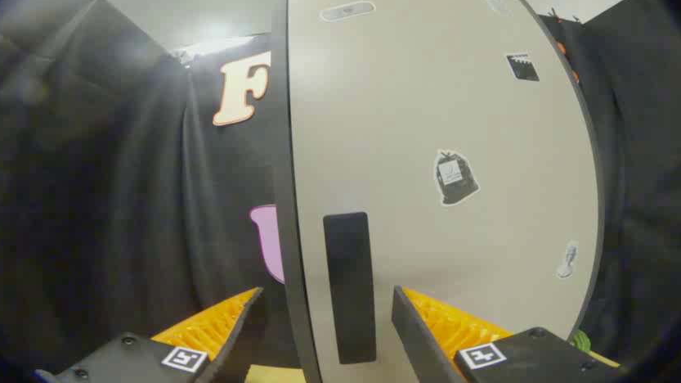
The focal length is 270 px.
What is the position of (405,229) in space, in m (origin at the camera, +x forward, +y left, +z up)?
(0.189, -0.047, -0.032)

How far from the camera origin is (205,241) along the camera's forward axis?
767 millimetres

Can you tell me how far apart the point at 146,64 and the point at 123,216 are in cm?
57.2

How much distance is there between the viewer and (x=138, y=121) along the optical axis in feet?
2.076

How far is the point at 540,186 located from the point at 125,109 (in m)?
0.943

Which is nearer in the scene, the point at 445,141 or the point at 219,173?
the point at 445,141

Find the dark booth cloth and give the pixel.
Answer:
(93,206)

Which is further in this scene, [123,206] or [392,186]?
[123,206]

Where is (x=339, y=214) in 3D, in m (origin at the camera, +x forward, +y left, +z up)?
(0.191, 0.001, -0.019)

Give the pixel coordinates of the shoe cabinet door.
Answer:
[445,124]

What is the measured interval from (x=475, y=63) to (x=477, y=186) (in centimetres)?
13.0

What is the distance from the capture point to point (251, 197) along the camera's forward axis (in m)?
0.779

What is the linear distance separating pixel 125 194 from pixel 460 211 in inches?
31.95

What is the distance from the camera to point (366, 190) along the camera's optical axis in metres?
0.192

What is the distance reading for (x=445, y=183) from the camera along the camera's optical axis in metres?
0.190

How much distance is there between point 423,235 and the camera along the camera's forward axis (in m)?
0.188

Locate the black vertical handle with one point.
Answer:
[349,286]

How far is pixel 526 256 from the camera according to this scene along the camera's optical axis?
0.596 feet

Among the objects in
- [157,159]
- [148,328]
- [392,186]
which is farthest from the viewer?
[157,159]

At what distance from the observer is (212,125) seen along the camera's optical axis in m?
0.815
